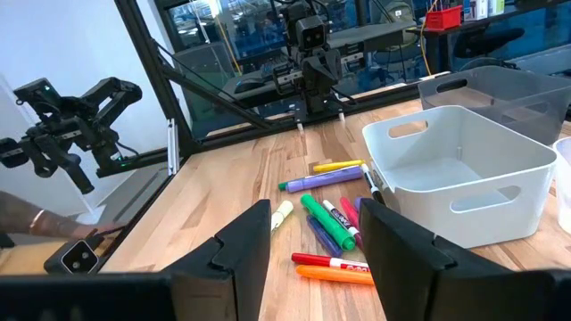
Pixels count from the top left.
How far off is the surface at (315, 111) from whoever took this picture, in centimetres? 74.3 cm
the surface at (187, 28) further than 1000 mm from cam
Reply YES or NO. YES
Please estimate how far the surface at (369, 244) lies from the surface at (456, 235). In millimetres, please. 222 mm
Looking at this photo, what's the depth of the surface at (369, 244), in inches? 3.7 in
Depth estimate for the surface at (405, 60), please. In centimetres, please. 304.9 cm
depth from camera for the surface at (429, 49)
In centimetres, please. 299.1 cm
